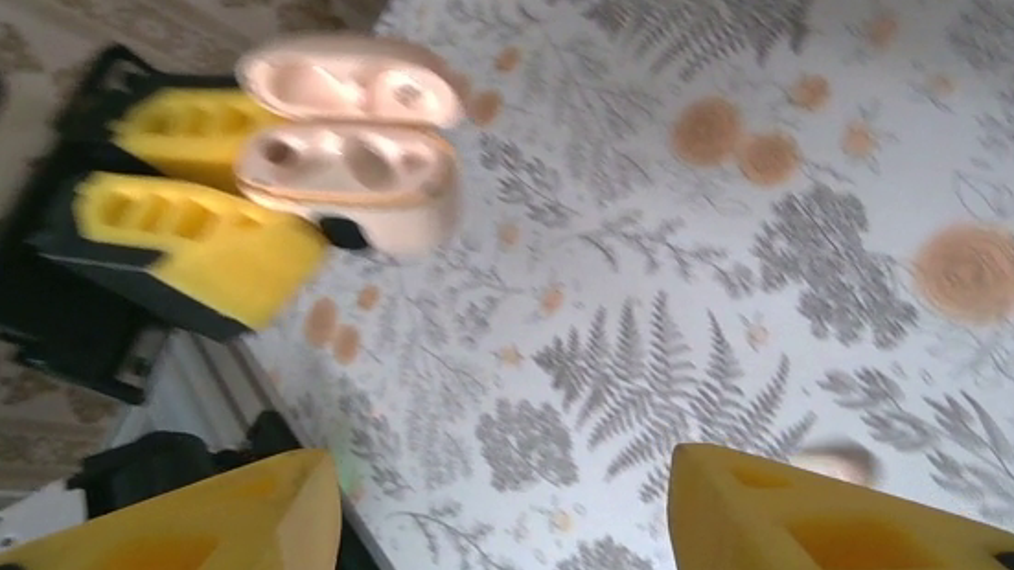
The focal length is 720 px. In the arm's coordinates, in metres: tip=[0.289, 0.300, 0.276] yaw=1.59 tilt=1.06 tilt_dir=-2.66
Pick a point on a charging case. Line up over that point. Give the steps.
Charging case: at (356, 155)
Going straight down, the gripper lands at: (924, 521)
Offset right in the image ≈ -0.055 m
Offset up in the image ≈ 0.076 m
Image right, in the arm's axes = (cos(yaw), sin(yaw)) = (cos(1.59), sin(1.59)) = (-0.019, 1.000)
Image up, in the arm's axes = (-sin(yaw), cos(yaw)) = (-1.000, -0.019)
Move = offset right × image right + offset up × image up = -0.055 × (-0.019, 1.000) + 0.076 × (-1.000, -0.019) = (-0.075, -0.056) m
New position = tip + move = (0.289, 0.300) + (-0.075, -0.056) = (0.214, 0.244) m
Distance to move = √((-0.075)² + (-0.056)²) = 0.094 m
Lined up already (within 0.02 m)? 0.094 ≥ 0.02, so no
